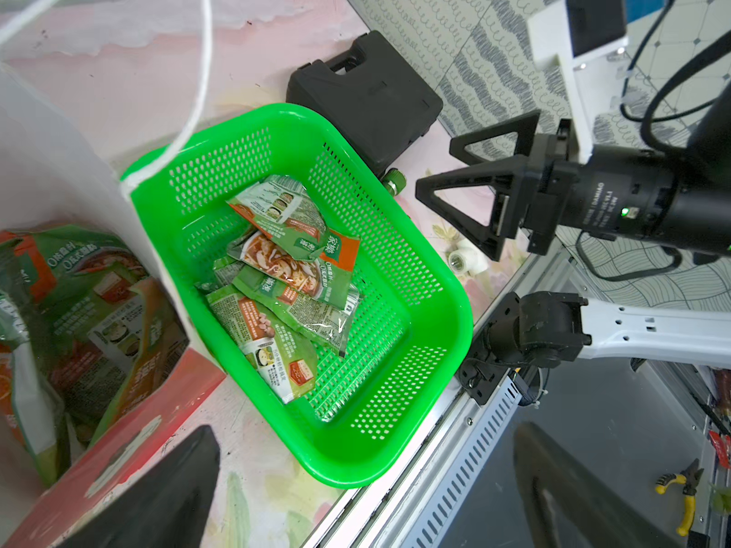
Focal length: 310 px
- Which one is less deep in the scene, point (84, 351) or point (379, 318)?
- point (84, 351)
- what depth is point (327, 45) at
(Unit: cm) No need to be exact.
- 59 centimetres
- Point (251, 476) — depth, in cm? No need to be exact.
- 34 centimetres
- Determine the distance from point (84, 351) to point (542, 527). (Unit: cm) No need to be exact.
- 36 centimetres
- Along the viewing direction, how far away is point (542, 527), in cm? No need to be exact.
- 8 centimetres
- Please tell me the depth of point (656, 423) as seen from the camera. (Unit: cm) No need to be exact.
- 60 centimetres
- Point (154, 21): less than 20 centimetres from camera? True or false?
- false
